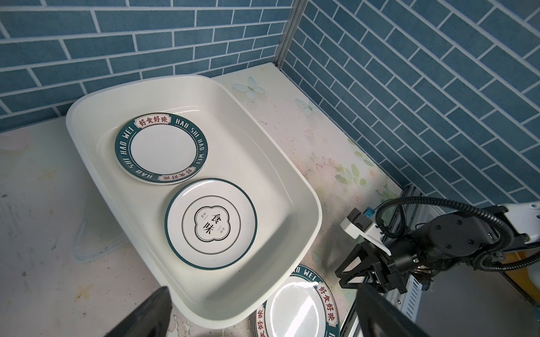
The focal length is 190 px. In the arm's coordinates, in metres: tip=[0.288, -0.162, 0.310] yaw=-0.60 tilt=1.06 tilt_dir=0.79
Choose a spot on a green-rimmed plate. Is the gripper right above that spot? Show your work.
Green-rimmed plate: at (160, 143)
Where the gripper would land: (207, 308)
Gap right in the picture ≈ -0.148 m
Gap up in the picture ≈ 0.295 m
Picture right, in the arm's axes = (cos(yaw), sin(yaw)) = (cos(-0.60), sin(-0.60)) = (0.825, -0.565)
Picture up, in the arm's axes = (-sin(yaw), cos(yaw)) = (0.565, 0.825)
Move = gap right × picture right + gap up × picture up = -0.148 × (0.825, -0.565) + 0.295 × (0.565, 0.825) = (0.045, 0.327) m
Goal = tip + move = (0.288, -0.162) + (0.045, 0.327) = (0.333, 0.165) m
Length of the move = √(0.045² + 0.327²) = 0.330 m
Lined up (within 0.02 m)? 0.330 ≥ 0.02, so no
